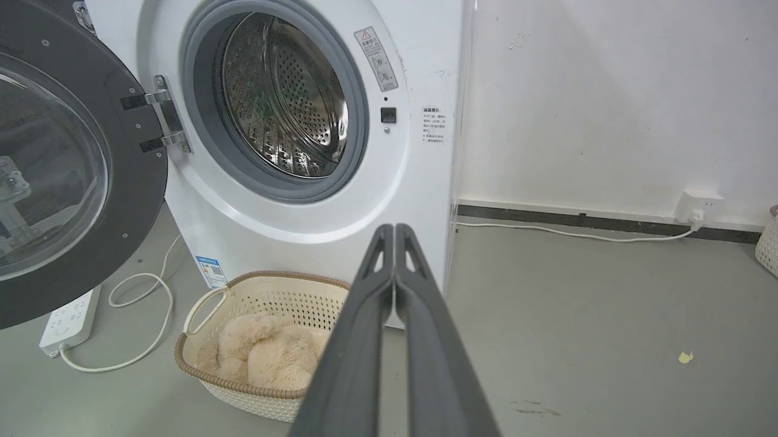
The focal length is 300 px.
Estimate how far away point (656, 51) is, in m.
0.689
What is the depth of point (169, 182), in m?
0.612
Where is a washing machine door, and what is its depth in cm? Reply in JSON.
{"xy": [61, 176], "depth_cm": 42.5}
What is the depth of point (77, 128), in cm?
41.9
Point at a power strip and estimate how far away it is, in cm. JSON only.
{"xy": [66, 318], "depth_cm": 70.7}
